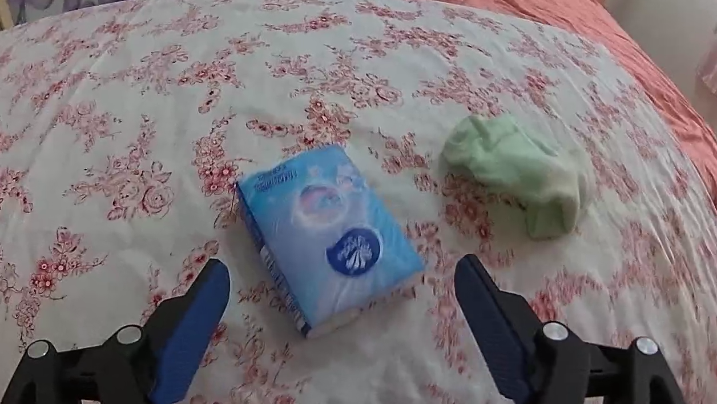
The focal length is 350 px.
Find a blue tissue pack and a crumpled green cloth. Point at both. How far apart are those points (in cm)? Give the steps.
Blue tissue pack: at (325, 240), depth ≈ 12.9 cm
Crumpled green cloth: at (519, 175), depth ≈ 14.9 cm
Offset across the image ≈ 9.1 cm
Depth offset = 14.9 − 12.9 = 2.0 cm
Distance = √(offset across the image² + depth offset²) = √(9.1² + 2.0²) = 9.3 cm
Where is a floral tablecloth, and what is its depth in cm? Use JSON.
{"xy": [117, 118], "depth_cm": 19.0}
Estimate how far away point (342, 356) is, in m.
0.122
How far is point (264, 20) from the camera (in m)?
0.276
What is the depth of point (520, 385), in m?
0.062
